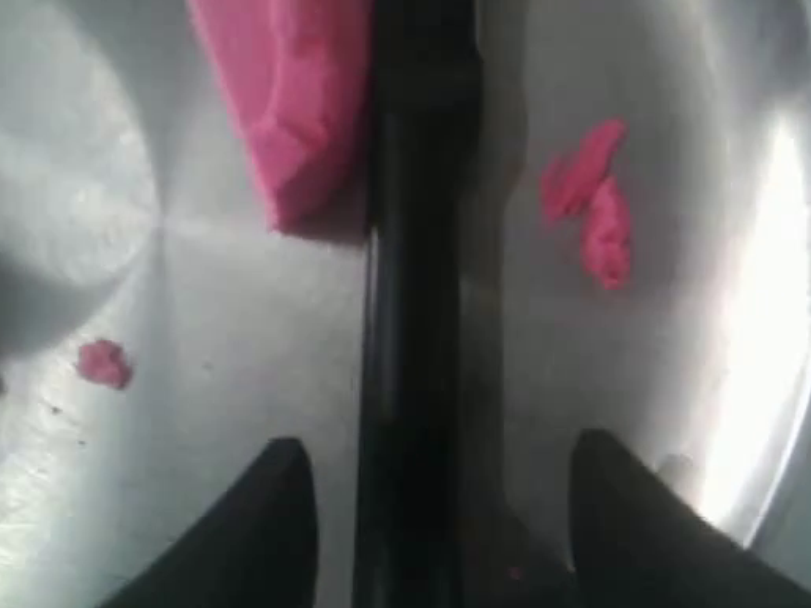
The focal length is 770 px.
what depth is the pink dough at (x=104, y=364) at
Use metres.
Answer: 0.163 m.
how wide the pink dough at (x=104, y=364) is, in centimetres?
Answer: 1.1 cm.
